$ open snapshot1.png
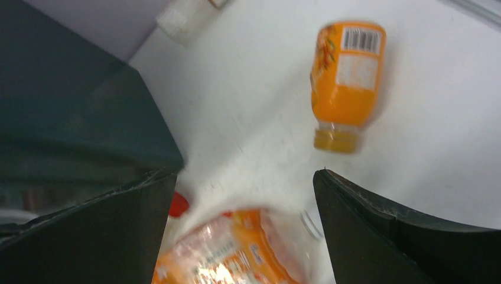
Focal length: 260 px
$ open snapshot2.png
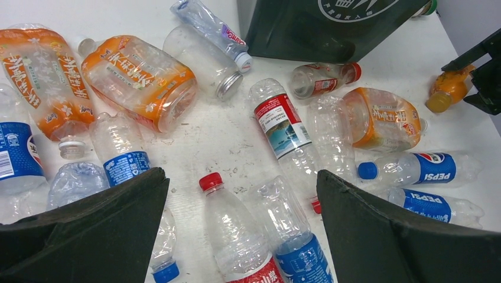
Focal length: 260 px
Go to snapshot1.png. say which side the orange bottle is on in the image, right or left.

right

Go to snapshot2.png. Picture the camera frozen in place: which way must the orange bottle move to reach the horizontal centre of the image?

left

